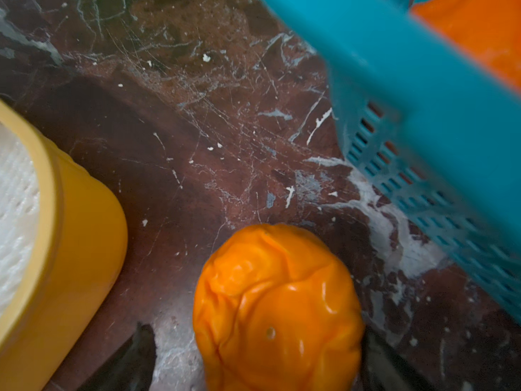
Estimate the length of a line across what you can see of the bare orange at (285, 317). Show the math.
True size: about 5.8 cm
Opposite edges: (192, 317), (361, 317)
Apparent size = 361 - 192 = 169 px
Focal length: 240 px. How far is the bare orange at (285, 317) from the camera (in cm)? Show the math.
Depth = focal length * true size / apparent size = 240 * 5.8 / 169 = 8.2 cm
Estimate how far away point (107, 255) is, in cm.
11.9
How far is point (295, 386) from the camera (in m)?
0.077
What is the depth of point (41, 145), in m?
0.087
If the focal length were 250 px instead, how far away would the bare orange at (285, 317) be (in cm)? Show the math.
Depth = focal length * true size / apparent size = 250 * 5.8 / 169 = 8.6 cm
